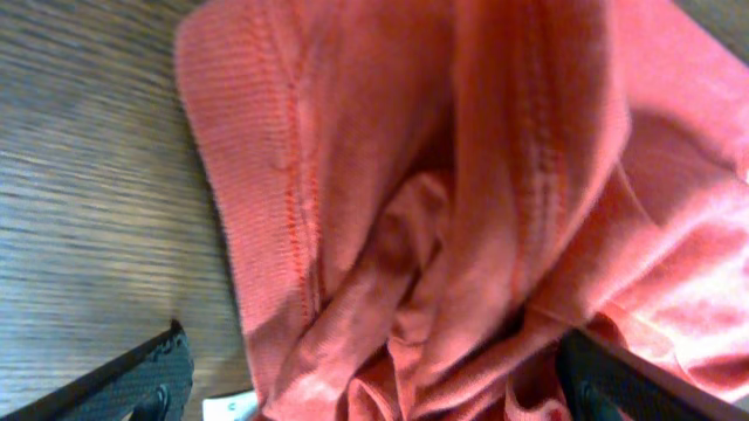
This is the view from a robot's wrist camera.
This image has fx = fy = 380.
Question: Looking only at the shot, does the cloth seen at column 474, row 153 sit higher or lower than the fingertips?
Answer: Higher.

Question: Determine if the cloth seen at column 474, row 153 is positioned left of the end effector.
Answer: No.

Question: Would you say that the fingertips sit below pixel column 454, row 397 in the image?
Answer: No.

